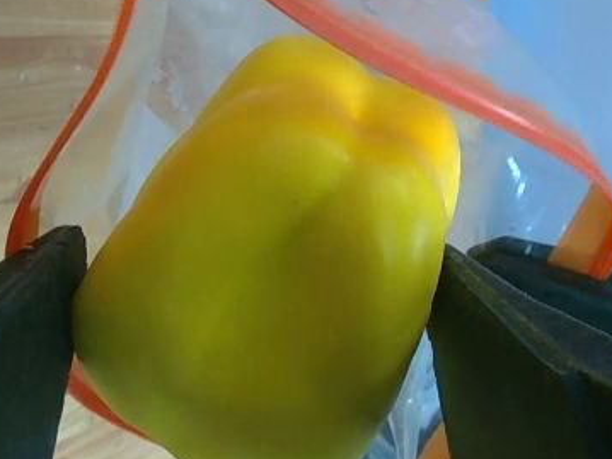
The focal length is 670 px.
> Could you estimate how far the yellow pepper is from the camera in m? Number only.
0.119
